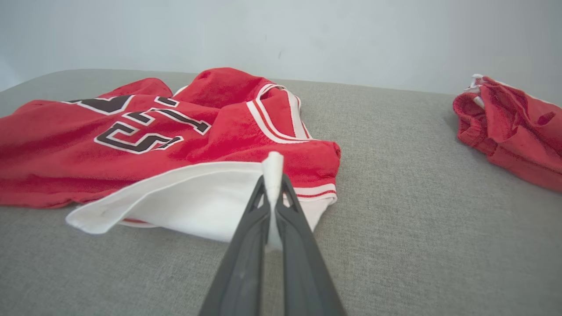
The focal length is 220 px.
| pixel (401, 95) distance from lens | 0.33 m |
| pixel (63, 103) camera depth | 0.18 m |
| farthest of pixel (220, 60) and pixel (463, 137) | Pixel (220, 60) |
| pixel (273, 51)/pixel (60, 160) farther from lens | Pixel (273, 51) |
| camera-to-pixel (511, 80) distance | 0.41 m |
